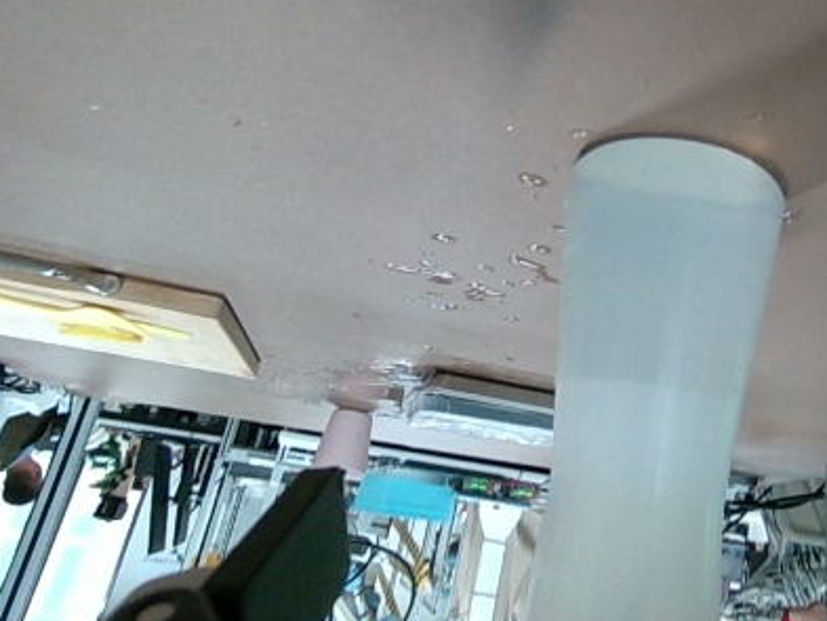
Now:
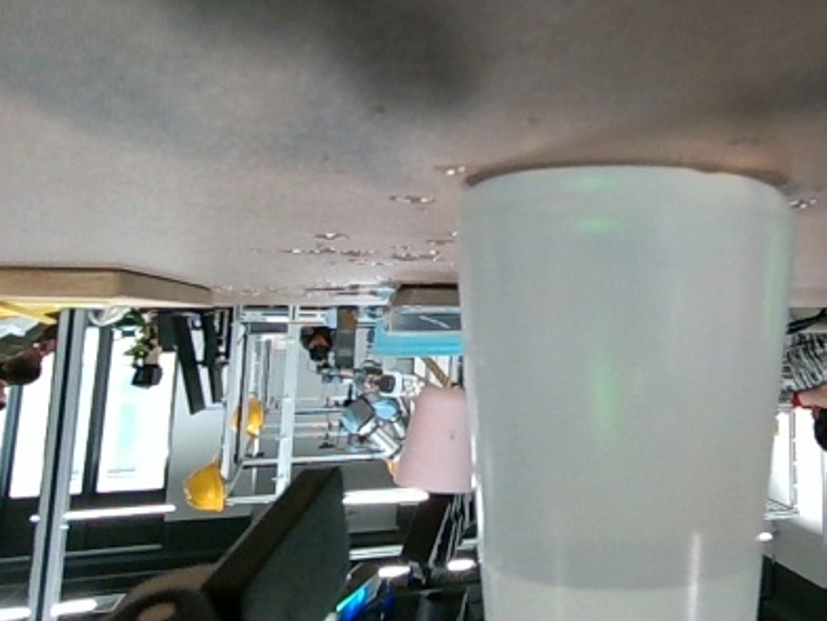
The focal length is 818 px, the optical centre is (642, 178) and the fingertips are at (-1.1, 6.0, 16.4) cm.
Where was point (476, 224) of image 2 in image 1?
[581, 198]
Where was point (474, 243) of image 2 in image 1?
[577, 220]
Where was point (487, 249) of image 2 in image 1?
[585, 227]
